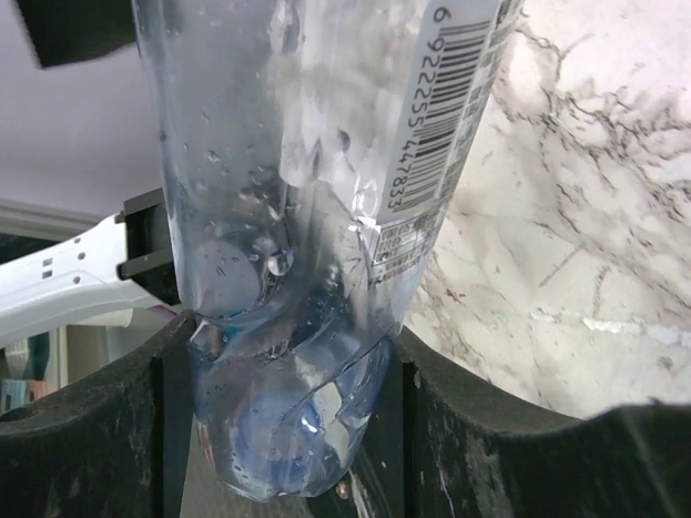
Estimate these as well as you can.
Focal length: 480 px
the surface at (128, 219) depth from viewpoint (centimeters) = 34
the surface at (101, 205) z-depth (centimeters) = 65
the surface at (37, 487) or the surface at (54, 270) farther away = surface at (54, 270)
the surface at (376, 416) distance from viewpoint (centimeters) = 13
camera-to-surface at (63, 293) distance (centimeters) = 32
